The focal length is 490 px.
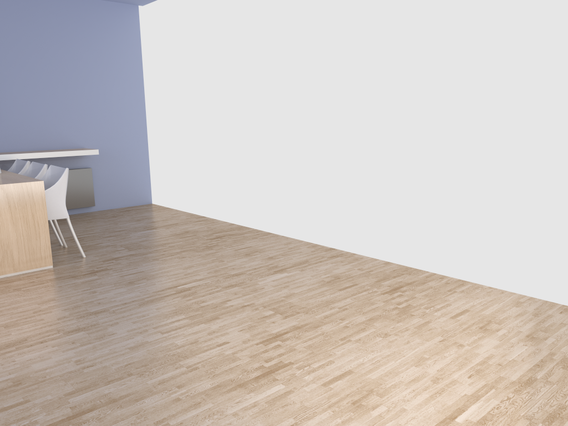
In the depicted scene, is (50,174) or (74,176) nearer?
(50,174)

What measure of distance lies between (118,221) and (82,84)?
186 centimetres

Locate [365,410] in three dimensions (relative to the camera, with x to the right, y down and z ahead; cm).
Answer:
(33, 80, 199)

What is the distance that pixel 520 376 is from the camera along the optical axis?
2223 mm

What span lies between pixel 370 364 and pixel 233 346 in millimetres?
716

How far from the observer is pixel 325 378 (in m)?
2.24

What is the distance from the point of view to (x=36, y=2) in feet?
19.0

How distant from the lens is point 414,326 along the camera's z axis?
277 cm

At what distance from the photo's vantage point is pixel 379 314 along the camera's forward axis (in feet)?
9.69

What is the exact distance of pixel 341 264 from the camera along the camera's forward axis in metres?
3.97

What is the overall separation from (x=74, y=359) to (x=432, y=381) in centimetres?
174

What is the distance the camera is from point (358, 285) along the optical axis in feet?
11.4

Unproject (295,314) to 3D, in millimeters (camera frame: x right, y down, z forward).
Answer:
(72, 616, 2977)

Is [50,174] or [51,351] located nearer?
[51,351]

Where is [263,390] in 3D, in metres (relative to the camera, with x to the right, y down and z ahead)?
(-0.09, 0.78, 2.15)

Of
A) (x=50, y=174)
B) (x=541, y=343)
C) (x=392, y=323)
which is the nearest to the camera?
(x=541, y=343)

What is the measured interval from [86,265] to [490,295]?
3.11 m

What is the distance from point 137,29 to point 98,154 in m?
1.87

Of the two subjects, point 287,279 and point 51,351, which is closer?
point 51,351

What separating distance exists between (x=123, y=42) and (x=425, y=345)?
5.72m

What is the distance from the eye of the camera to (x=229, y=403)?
6.75ft

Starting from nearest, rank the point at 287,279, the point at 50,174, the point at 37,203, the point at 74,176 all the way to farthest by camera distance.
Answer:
1. the point at 287,279
2. the point at 37,203
3. the point at 50,174
4. the point at 74,176

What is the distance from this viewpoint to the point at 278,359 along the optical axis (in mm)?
2423
